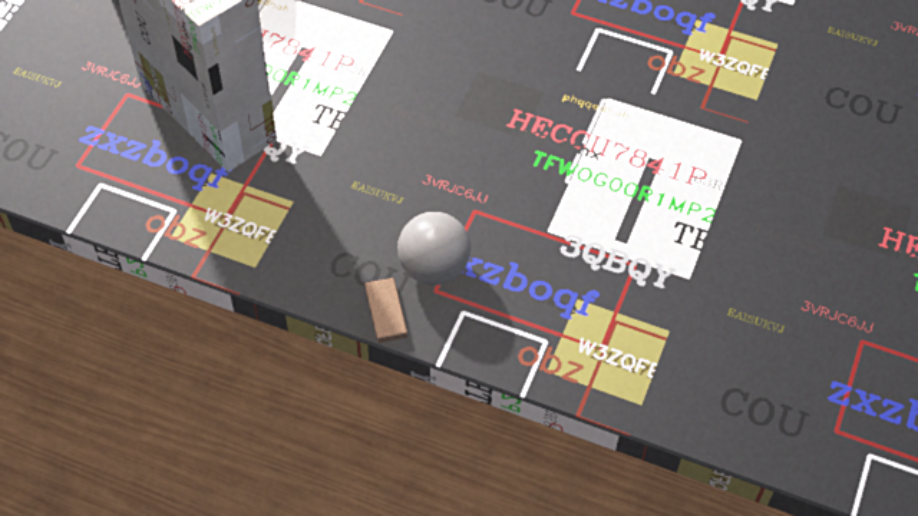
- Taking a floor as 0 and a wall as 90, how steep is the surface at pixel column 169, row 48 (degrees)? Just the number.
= 90
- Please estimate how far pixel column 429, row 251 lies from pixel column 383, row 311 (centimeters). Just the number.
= 6.1
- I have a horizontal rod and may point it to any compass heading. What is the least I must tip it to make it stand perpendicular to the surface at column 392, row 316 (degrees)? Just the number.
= 90
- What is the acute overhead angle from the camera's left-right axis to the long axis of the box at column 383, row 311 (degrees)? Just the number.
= 77
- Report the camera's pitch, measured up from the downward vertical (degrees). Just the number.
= 34
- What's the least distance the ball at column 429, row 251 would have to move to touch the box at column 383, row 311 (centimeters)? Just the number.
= 1.2
